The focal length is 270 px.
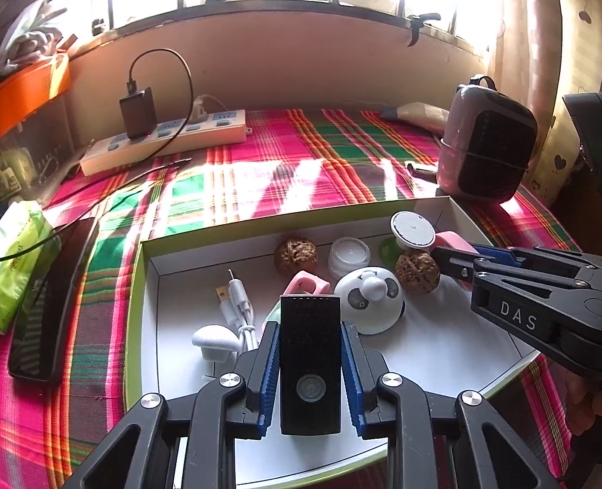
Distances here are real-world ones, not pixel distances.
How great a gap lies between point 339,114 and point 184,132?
0.266 meters

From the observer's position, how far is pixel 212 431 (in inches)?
2.08

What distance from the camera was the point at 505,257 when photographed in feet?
0.438

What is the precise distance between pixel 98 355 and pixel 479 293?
22.3 centimetres

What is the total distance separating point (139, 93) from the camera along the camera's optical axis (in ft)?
0.843

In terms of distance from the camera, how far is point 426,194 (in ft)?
0.859

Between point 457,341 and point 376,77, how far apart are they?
0.501m

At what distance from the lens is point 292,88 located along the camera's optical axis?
0.436 metres

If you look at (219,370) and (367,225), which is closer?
(219,370)

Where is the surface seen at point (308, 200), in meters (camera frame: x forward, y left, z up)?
(0.238, -0.006, 0.040)

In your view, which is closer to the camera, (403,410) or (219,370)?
(403,410)

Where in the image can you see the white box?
(151, 297)

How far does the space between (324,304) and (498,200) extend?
27.1 centimetres

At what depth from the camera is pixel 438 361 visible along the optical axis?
135 mm

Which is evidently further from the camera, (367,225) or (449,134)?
(449,134)

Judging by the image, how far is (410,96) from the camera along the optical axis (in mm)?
476

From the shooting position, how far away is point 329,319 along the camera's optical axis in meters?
0.111

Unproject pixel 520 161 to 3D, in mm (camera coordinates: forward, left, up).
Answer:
(206, -240, 97)
